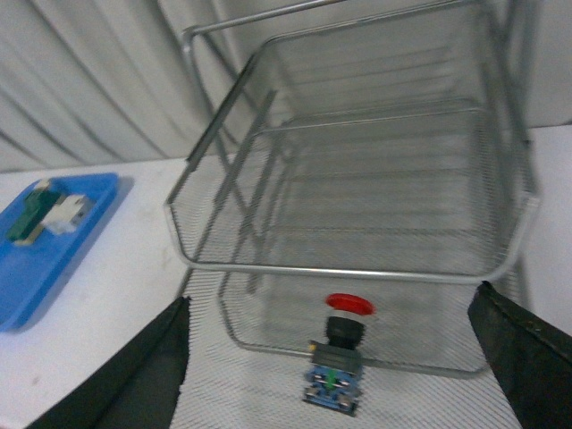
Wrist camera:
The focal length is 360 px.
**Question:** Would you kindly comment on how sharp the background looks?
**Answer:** The background is blurry and out of focus.

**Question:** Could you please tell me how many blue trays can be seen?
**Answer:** One blue tray

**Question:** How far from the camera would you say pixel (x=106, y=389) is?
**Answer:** 6.5 centimeters

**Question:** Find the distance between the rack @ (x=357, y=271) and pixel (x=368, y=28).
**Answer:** 30.0 centimeters

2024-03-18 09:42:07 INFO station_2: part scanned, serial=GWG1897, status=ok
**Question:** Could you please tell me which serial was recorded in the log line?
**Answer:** GWG1897

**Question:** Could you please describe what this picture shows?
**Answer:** A silver wire-mesh rack stands on a pale surface with a small red, black and bluish object at its lower level, a blue tray holding green and white items to the left, and dark gripper fingers at the lower edges.

